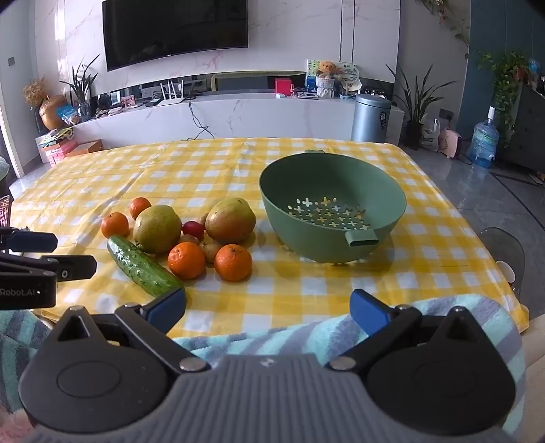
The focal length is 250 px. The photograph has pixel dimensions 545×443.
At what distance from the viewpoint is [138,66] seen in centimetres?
164.2

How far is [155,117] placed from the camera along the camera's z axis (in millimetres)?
1713

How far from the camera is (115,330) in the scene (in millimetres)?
75

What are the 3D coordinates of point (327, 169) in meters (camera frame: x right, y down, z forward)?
(0.098, -0.100, 0.410)

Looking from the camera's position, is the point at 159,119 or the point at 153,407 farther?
the point at 159,119

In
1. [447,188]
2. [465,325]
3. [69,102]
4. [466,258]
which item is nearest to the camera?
[465,325]

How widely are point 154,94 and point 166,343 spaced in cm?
232.1

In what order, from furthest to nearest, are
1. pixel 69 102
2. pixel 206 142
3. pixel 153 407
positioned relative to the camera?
pixel 69 102 → pixel 206 142 → pixel 153 407

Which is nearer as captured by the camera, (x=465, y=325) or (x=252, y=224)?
(x=465, y=325)

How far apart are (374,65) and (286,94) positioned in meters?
0.792

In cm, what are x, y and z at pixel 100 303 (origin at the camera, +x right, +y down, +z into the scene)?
(-21.2, 9.3, 26.2)

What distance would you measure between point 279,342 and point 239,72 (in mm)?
2083

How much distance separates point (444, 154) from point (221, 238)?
225.2 cm

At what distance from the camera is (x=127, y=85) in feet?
5.733

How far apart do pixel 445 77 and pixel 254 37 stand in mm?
1697

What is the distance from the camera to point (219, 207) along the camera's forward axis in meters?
0.332

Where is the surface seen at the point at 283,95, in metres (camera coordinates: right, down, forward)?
(0.111, -0.978, 1.682)

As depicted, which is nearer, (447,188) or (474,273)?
(474,273)

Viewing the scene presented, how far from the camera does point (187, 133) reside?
180.6 cm

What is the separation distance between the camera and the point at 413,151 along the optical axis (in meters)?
1.784

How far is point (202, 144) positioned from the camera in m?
0.659

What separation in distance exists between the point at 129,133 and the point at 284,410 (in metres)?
2.244

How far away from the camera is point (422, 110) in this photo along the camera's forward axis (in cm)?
164.2
